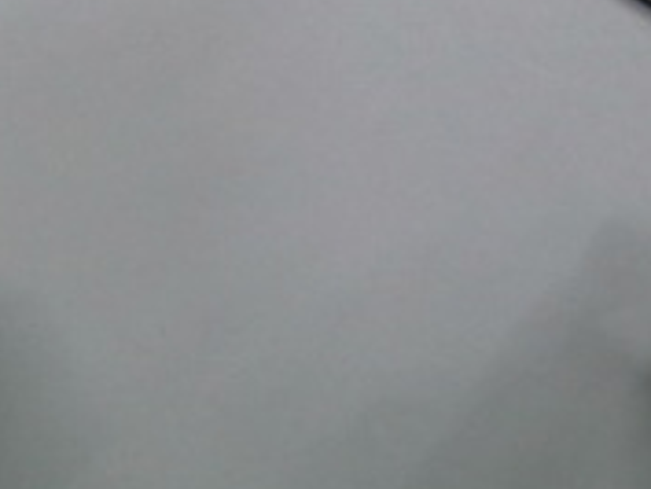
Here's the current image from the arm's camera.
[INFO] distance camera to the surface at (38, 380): 10.1 cm
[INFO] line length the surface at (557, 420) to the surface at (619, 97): 5.3 cm
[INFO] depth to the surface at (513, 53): 13.0 cm
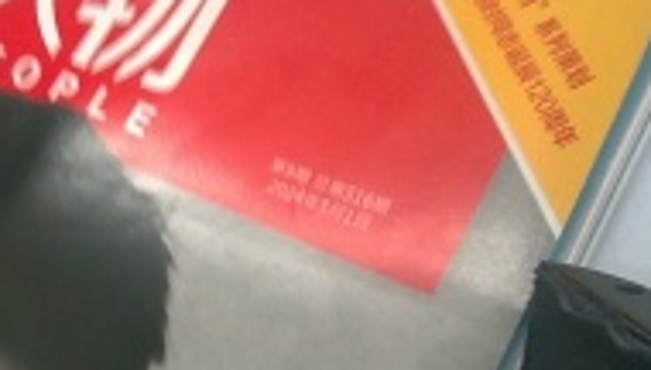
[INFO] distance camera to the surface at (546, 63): 13.5 cm
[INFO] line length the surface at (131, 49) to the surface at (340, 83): 4.3 cm
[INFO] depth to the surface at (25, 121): 14.4 cm
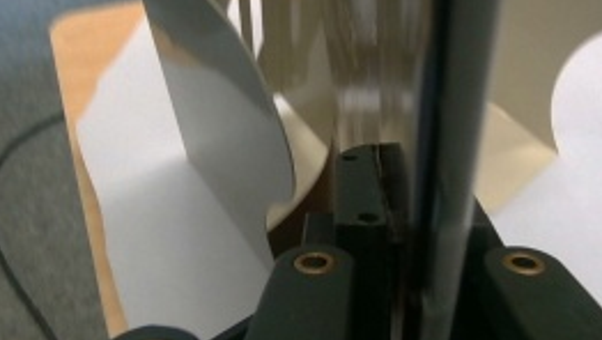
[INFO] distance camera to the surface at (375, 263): 8.3 cm
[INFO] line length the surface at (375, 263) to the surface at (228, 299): 22.3 cm
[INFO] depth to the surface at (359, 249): 8.4 cm
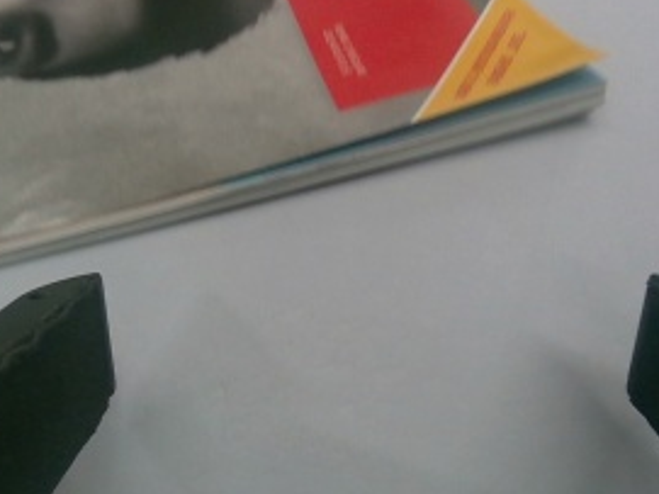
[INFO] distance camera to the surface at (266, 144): 13.3 cm
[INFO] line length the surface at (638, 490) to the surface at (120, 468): 9.7 cm
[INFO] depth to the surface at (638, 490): 9.8 cm
